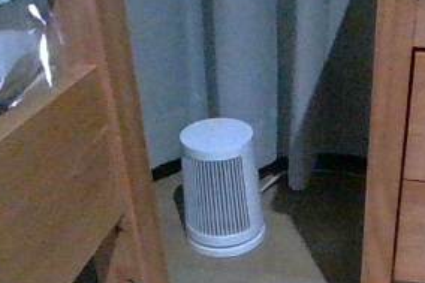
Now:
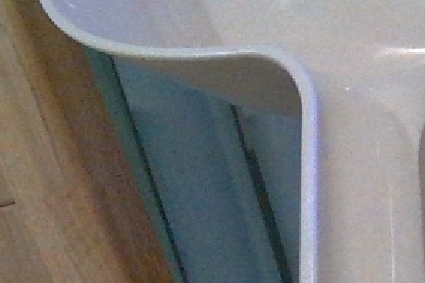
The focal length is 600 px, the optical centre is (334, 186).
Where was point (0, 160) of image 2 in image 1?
out of view
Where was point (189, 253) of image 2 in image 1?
out of view
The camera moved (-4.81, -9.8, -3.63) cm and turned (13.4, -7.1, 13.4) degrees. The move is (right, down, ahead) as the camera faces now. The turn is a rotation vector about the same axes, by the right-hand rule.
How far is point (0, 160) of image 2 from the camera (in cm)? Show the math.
In image 1: out of view, so can't triangulate
Depth by eye ≈ 41.1 cm
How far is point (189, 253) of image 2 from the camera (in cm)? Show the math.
In image 1: out of view, so can't triangulate
Depth by eye ≈ 90.2 cm
